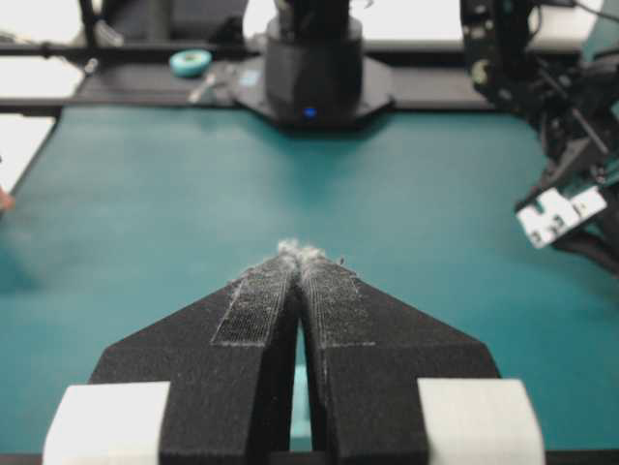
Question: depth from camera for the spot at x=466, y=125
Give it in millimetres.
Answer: 587 mm or so.

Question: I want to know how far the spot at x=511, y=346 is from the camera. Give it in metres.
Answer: Roughly 0.366 m from the viewpoint.

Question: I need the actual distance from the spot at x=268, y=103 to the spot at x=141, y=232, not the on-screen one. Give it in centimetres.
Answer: Estimated: 18.9 cm.

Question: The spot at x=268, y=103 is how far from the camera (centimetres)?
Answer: The depth is 56.4 cm.

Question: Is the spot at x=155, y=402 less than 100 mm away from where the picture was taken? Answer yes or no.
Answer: Yes

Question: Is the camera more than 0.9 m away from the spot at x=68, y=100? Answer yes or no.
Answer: No

